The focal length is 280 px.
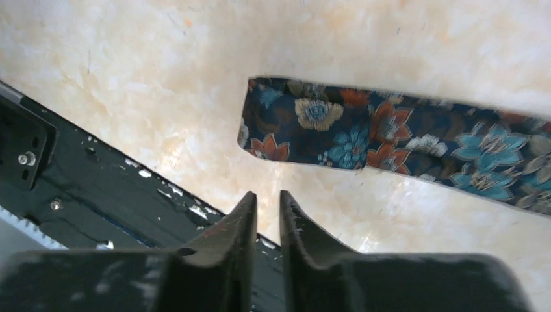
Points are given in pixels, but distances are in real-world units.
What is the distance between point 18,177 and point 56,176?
0.04 meters

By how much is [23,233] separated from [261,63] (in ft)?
0.97

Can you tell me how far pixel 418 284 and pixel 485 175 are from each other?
0.20 meters

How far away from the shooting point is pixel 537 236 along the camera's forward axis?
19.4 centimetres

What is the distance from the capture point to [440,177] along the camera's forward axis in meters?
0.19

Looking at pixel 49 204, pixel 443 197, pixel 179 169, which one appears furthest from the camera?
pixel 49 204

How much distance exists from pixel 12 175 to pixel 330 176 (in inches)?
12.00

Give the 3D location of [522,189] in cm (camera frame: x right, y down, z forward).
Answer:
(15.9, 2.0, 18.0)

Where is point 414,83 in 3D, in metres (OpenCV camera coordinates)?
(0.098, -0.052, 0.197)

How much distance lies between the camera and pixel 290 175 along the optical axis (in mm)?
224

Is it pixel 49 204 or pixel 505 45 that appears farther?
pixel 49 204

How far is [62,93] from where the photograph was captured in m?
0.26

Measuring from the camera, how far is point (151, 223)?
0.26 metres

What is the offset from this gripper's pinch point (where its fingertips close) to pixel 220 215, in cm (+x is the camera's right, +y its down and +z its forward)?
(-4.3, 2.9, 9.2)

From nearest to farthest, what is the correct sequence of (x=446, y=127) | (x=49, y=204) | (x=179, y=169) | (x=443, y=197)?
(x=446, y=127) < (x=443, y=197) < (x=179, y=169) < (x=49, y=204)

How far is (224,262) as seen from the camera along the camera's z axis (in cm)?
7.0

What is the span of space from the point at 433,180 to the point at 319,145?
9.3 centimetres

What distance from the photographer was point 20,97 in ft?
0.88

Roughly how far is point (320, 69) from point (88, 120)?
21.3 centimetres

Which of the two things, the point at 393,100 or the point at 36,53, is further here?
the point at 36,53

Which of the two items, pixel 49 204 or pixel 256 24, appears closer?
pixel 256 24

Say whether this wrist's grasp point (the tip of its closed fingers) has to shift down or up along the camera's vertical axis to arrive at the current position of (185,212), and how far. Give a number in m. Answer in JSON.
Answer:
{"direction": "down", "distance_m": 0.028}

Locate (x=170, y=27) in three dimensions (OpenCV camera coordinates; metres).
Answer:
(-0.086, -0.107, 0.229)

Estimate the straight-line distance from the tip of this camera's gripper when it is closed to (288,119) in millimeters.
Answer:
47

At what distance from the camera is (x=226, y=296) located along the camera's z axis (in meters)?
0.07

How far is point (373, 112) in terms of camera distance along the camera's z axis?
19.2cm

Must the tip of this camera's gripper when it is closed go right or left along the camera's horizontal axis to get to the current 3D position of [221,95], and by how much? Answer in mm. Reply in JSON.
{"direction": "left", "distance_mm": 40}
